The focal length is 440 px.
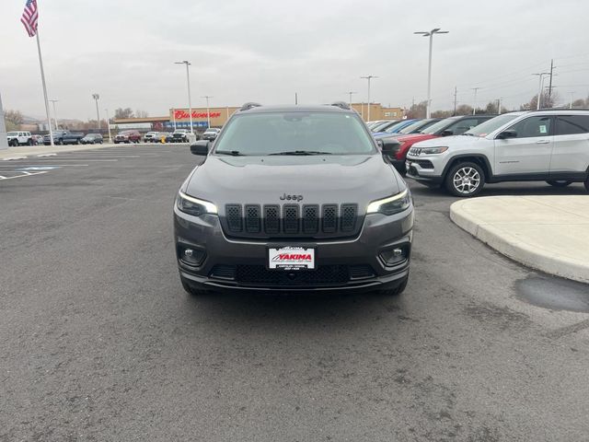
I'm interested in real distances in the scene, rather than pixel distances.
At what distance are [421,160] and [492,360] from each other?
7162mm

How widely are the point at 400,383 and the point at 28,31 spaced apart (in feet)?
112

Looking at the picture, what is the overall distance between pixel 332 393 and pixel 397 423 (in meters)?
0.43

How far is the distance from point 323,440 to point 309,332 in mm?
1196

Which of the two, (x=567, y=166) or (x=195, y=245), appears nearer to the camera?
(x=195, y=245)

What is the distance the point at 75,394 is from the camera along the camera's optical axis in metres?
2.73

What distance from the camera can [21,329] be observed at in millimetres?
3598

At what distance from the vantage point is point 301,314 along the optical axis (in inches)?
149

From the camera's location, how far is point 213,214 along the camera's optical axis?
332cm

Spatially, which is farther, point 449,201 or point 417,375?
point 449,201

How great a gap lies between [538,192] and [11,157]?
25592 millimetres

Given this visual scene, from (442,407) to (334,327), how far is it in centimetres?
115

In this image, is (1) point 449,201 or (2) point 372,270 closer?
(2) point 372,270

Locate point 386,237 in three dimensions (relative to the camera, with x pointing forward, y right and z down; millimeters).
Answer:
(3314, 684, 120)

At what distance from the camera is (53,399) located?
268 cm

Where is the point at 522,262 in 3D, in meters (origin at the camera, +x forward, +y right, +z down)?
(5.08, 2.61, 0.48)

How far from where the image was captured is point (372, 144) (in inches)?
186

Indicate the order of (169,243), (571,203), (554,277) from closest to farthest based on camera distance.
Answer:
(554,277) < (169,243) < (571,203)

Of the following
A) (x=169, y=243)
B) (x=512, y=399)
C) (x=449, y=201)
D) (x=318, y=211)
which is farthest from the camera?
(x=449, y=201)

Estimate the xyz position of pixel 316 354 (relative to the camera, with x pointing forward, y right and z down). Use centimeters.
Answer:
(317, 15, 96)

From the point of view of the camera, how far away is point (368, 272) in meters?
3.32

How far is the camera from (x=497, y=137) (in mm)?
9125

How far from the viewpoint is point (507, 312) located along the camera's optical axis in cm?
385
